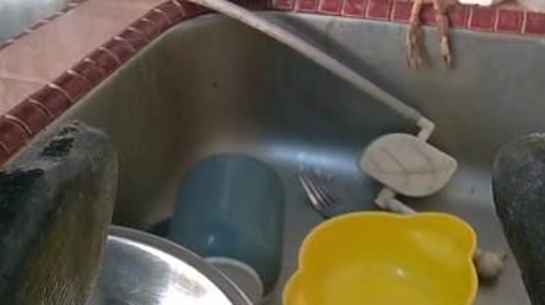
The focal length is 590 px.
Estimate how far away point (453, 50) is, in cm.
46.9
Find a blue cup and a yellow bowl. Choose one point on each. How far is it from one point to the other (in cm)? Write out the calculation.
Blue cup: at (228, 220), depth ≈ 39.2 cm
Yellow bowl: at (384, 282), depth ≈ 38.9 cm
Offset in the image plane ≈ 11.0 cm
Depth offset = 39.2 - 38.9 = 0.3 cm
Straight-line distance = √(offset in the image plane² + depth offset²) = √(11.0² + 0.3²) = 11.0 cm
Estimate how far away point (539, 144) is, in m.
0.093
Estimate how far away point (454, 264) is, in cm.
37.6
